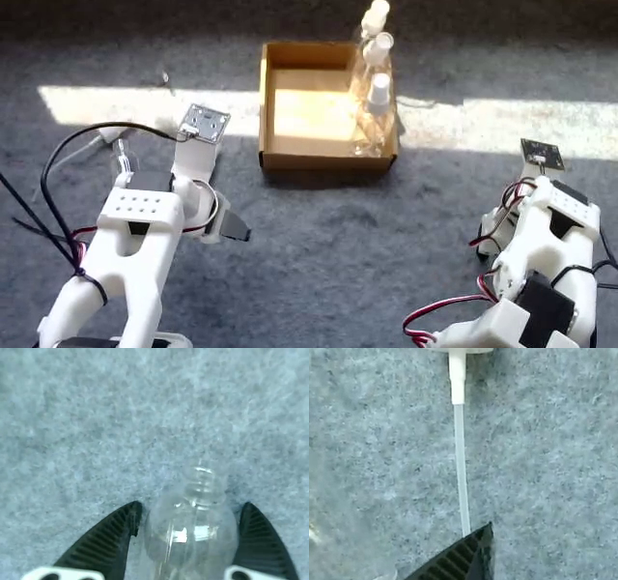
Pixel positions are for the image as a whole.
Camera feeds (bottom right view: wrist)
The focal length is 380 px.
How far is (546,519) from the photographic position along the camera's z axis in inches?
5.45

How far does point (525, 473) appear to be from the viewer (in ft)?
0.45

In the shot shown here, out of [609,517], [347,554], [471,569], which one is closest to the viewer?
[471,569]

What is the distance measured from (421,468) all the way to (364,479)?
0.02m

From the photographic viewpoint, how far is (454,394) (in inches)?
5.00

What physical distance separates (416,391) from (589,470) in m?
0.07

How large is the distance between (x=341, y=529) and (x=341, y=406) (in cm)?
4.8

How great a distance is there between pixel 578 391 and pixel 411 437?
0.06m

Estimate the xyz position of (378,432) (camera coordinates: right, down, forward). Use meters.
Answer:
(-0.031, -0.011, 0.145)

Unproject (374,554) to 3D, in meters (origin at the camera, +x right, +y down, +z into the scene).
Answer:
(-0.035, 0.036, 0.156)

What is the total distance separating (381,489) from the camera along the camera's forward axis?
15.0cm

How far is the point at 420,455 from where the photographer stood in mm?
143

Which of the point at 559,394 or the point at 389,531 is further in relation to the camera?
the point at 389,531

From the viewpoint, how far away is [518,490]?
0.14 meters

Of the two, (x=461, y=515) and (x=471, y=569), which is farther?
(x=461, y=515)

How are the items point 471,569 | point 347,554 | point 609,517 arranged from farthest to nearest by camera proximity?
point 347,554 → point 609,517 → point 471,569

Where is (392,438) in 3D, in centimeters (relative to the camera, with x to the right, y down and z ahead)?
(-2.6, -1.0, 14.4)

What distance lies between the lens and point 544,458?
0.440 ft

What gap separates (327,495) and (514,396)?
0.08 metres

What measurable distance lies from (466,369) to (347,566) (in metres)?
0.09

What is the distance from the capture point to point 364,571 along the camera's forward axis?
0.520ft

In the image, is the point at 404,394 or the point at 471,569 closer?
the point at 471,569

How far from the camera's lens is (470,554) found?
11.6 centimetres
